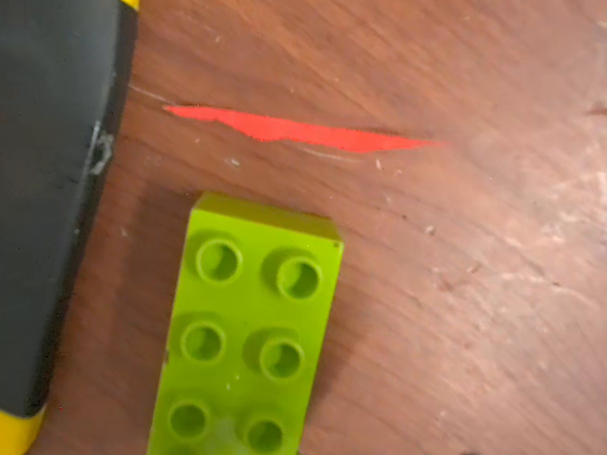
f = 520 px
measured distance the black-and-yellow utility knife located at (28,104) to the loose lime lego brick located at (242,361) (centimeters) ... 6.6
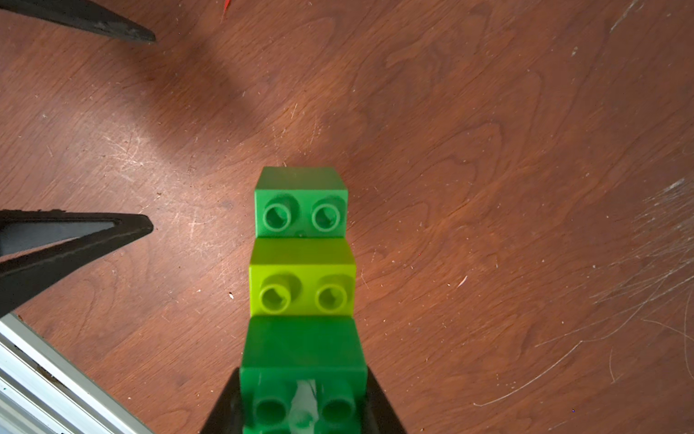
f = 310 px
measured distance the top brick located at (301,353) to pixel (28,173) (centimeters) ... 25.7
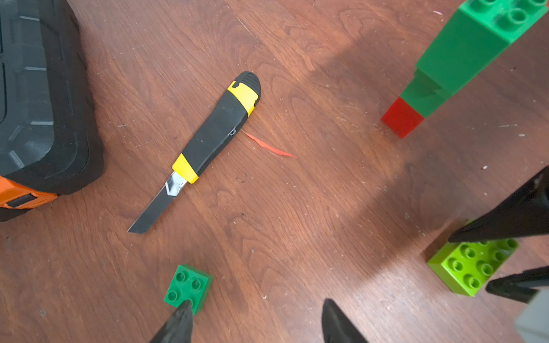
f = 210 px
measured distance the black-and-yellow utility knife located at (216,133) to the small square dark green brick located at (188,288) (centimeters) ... 14.8
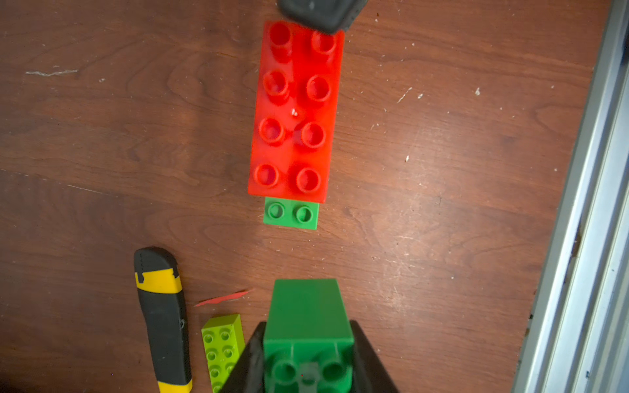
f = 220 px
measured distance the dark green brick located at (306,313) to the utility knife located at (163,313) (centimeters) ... 19.9
